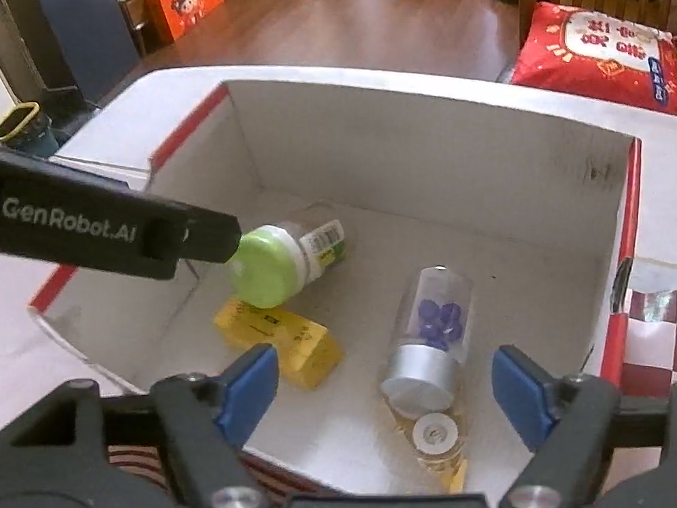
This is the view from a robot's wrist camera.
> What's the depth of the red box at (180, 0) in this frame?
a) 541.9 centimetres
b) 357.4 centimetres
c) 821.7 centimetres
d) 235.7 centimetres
d
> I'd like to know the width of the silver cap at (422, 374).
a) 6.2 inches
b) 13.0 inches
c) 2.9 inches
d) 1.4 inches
d
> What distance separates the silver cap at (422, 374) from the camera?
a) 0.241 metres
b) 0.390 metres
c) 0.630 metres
a
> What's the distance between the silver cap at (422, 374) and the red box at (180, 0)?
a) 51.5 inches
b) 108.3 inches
b
